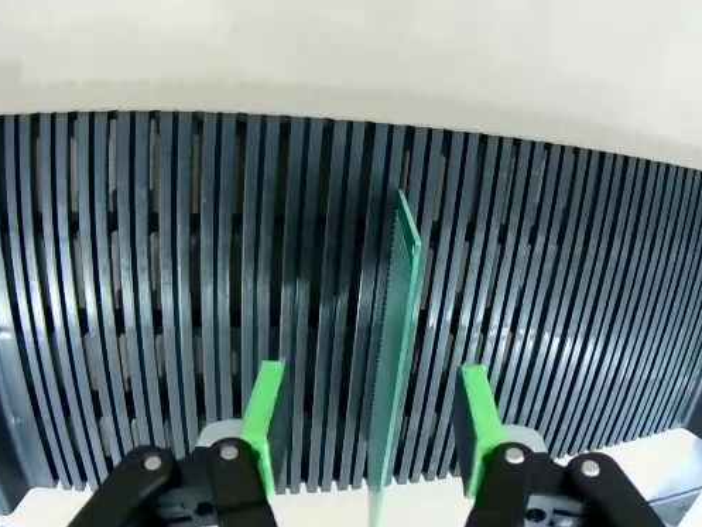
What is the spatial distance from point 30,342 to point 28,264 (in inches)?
1.42

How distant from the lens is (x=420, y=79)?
0.681 ft

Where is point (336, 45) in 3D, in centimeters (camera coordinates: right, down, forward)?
(-0.6, -9.0, 19.6)

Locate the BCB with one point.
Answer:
[396, 321]

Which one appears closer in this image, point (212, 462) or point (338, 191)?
point (212, 462)

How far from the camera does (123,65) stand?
18.0 centimetres

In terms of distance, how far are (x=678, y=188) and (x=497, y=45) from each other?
0.416 feet

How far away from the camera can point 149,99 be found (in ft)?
0.615

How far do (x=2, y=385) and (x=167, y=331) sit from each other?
0.289 feet

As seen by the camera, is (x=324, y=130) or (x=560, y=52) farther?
(x=560, y=52)

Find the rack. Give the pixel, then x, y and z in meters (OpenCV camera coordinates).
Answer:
(126, 321), at (-0.092, 0.024, 0.193)

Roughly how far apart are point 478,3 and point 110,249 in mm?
189

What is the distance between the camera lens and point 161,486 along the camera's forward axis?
0.090 meters

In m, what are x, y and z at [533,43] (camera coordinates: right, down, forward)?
(0.085, -0.103, 0.211)

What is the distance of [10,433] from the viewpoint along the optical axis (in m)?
0.193

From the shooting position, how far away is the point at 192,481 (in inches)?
3.78

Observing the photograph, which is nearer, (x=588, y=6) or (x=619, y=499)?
(x=619, y=499)

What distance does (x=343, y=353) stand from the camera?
222mm

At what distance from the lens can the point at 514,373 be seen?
243 millimetres
